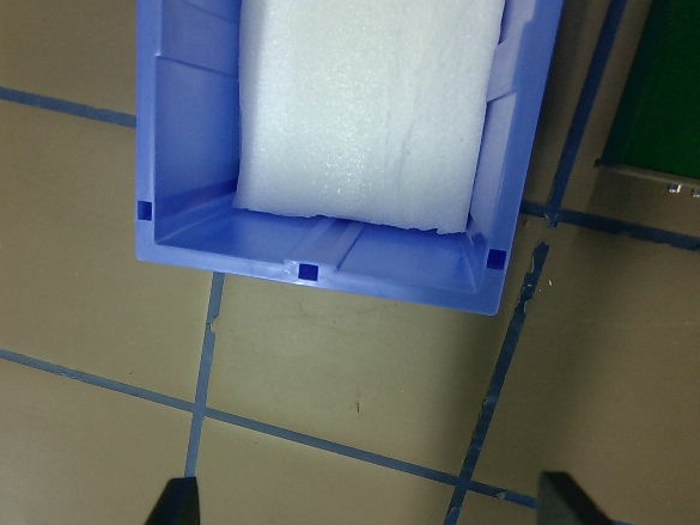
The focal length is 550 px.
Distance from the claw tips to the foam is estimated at 28.1 cm.
